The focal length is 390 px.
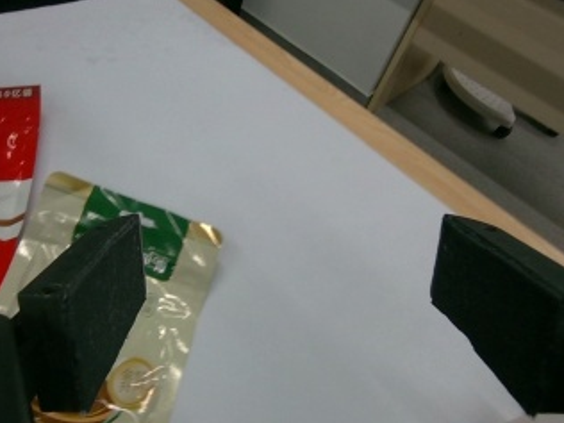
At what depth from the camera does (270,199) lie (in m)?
0.359

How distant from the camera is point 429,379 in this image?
29.2 cm

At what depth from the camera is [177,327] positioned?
26.0 centimetres

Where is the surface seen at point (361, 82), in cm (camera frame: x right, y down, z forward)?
(31.2, -50.9, 155.5)

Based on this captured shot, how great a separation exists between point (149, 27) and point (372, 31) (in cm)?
114.3

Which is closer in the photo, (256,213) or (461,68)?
(256,213)

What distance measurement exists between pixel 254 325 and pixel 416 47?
1489 mm

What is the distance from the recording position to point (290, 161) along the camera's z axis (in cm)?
39.6

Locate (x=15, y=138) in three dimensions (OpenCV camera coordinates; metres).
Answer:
(-0.225, -0.062, 0.309)

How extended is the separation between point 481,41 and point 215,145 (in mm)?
1207

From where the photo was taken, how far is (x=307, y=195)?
0.373 m

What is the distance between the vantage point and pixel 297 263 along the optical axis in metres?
0.322

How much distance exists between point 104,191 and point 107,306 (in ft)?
0.697

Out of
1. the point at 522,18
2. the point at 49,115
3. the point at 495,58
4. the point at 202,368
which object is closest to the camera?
the point at 202,368

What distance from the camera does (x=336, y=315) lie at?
0.994 feet

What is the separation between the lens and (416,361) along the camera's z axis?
0.298 metres

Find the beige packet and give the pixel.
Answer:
(170,318)

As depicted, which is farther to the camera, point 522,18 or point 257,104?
point 522,18
